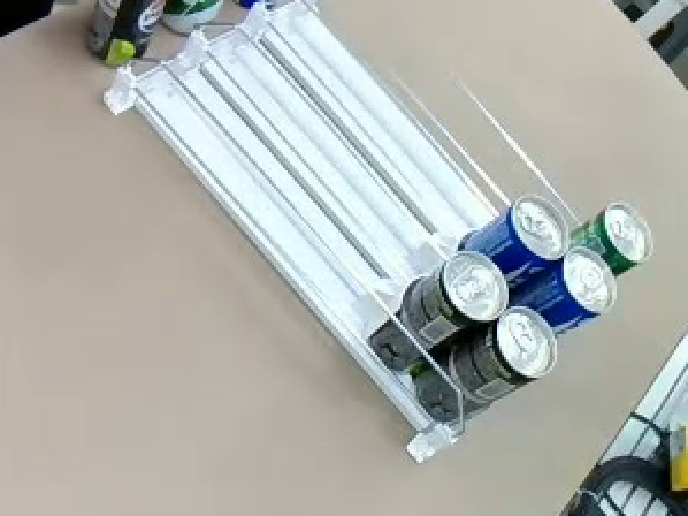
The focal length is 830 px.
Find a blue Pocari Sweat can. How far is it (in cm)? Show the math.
Position in the image: (525, 236)
Opposite edges: (499, 215), (538, 269)
Size in pixels = sqrt((538 - 499)**2 + (269 - 215)**2) = 67 px
Physical size ~ 4.8 cm
Depth = focal length * physical size / size in pixels = 830 * 4.8 / 67 = 59.5 cm
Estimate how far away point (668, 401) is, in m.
1.024
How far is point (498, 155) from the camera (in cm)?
79.6
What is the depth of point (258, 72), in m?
0.680
